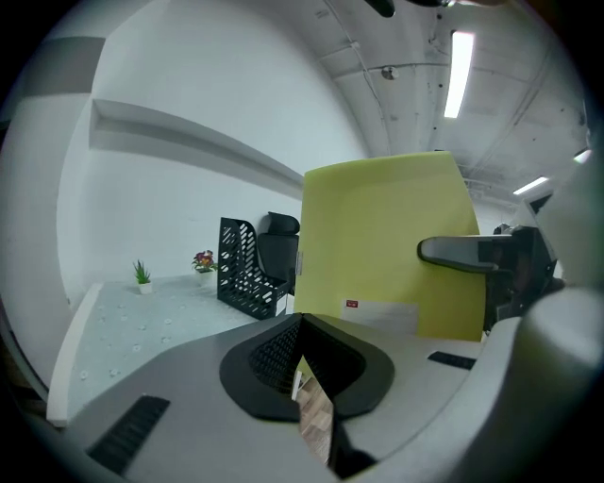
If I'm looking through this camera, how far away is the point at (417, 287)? approximately 12.7 cm
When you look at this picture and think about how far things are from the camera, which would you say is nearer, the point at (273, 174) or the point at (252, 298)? the point at (252, 298)
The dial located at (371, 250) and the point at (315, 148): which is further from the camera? I can't tell, because I don't see any dial.
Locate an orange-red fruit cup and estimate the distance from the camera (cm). There isn't an orange-red fruit cup in this view.
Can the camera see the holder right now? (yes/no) yes
